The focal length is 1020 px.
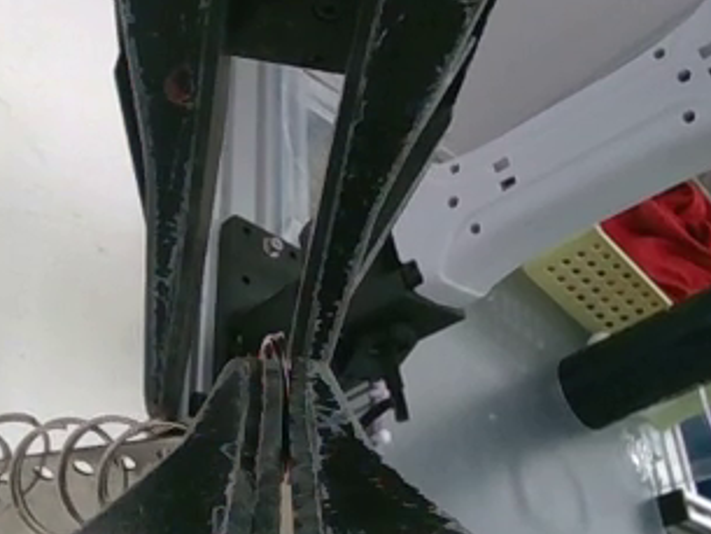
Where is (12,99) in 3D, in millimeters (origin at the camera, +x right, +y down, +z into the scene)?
(-200, -98, 578)

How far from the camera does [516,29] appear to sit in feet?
2.654

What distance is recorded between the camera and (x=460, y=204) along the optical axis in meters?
0.510

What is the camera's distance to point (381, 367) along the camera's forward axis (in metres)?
0.582

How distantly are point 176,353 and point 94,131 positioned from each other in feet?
1.557

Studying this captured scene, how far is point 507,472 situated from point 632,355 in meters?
0.162

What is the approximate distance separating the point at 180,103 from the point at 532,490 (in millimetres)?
670

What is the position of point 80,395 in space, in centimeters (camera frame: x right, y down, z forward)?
(-14.2, 6.6, 51.6)

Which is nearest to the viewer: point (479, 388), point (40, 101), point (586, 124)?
point (586, 124)

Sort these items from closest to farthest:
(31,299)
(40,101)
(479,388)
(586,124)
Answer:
(586,124), (31,299), (40,101), (479,388)

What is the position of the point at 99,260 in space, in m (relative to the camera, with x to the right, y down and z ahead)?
(-0.147, -0.004, 0.569)

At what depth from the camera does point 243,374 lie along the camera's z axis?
131 mm

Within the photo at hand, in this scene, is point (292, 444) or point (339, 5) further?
point (339, 5)

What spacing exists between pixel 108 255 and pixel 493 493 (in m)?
0.334

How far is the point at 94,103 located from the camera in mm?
626

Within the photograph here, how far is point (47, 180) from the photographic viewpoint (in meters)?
0.568

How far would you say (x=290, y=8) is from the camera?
0.534ft

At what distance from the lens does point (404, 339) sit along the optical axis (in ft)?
1.836

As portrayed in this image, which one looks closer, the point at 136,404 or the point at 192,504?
the point at 192,504

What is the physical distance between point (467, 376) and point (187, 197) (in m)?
0.645

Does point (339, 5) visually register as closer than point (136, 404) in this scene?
Yes

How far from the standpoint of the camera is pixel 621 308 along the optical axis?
0.923m

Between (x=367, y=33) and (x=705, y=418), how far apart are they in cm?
84.3
